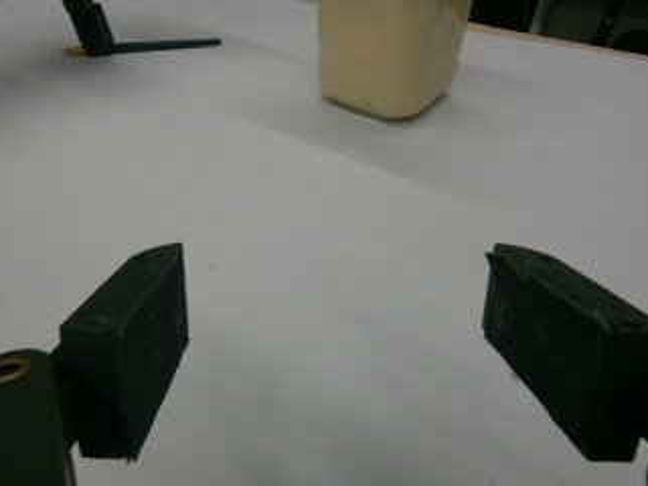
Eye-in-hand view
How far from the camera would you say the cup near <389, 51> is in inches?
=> 10.8 in.
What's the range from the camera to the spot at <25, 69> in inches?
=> 14.5 in.
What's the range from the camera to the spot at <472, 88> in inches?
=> 14.0 in.
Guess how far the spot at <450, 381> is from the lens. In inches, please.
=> 6.8 in.
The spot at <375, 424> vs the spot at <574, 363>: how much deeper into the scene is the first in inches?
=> 3.2 in.
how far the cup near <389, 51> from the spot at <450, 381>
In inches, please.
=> 7.9 in.
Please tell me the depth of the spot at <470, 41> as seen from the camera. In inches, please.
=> 16.8 in.
